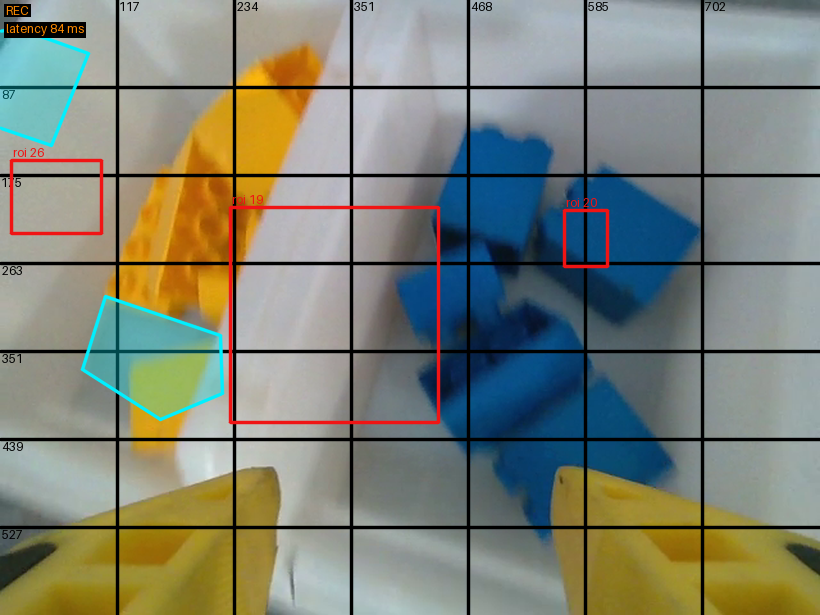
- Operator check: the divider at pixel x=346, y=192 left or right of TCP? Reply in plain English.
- With respect to the fingers, the divider at pixel x=346, y=192 is located on the left.
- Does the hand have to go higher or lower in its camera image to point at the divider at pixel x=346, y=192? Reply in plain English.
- In the wrist camera image, pointing straight at the divider at pixel x=346, y=192 requires the gripper to move up.
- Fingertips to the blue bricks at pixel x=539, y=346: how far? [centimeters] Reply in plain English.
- The distance from the fingertips to the blue bricks at pixel x=539, y=346 is 6.7 cm.
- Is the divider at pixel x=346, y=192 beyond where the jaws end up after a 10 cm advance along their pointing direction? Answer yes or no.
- No.
